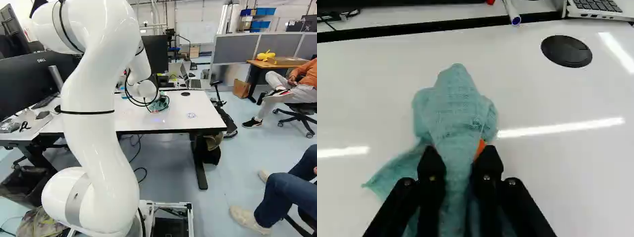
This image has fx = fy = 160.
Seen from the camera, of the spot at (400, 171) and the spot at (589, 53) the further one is the spot at (589, 53).
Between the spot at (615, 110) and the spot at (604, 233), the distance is 170 mm.
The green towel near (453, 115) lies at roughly 160 mm from the camera.
